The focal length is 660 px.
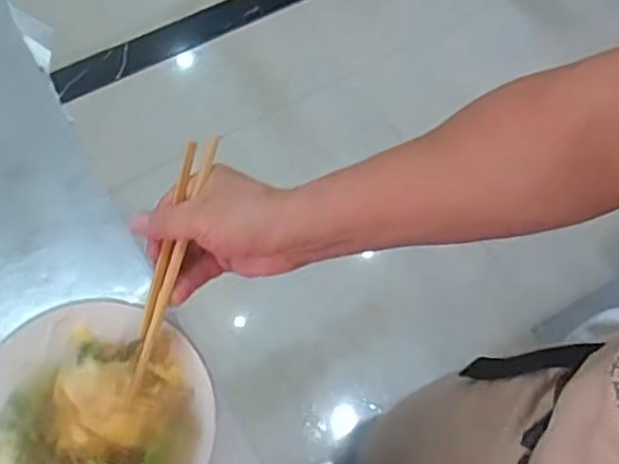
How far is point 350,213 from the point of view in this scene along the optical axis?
464 mm

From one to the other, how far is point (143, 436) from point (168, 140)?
1269mm

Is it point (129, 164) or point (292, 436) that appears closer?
point (292, 436)

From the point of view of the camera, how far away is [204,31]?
177.3 cm

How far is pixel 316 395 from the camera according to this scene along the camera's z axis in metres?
1.514

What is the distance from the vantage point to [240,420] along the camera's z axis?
1452 mm

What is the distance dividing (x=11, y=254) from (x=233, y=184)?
28.4 centimetres

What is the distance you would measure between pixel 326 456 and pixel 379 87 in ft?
3.324

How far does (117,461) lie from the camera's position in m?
0.468

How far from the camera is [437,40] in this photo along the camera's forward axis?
200.0 centimetres

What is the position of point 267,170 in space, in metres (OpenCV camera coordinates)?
(-0.123, -0.165, 1.790)

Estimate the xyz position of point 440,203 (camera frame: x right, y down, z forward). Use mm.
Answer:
(83, -18, 450)

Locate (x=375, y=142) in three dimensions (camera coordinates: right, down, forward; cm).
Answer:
(16.7, -24.1, 184.4)

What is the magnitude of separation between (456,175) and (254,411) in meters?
1.141

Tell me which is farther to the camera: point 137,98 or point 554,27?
point 554,27

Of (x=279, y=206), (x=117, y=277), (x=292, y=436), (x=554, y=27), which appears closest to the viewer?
(x=279, y=206)

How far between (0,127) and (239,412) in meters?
0.955

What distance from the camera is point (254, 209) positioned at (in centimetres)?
47.2

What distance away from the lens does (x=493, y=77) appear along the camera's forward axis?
6.756ft

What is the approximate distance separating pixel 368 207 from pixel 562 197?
0.118m

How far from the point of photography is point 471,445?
2.070ft

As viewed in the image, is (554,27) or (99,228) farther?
(554,27)

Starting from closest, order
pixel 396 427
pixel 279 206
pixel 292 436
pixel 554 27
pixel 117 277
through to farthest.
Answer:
pixel 279 206 < pixel 117 277 < pixel 396 427 < pixel 292 436 < pixel 554 27
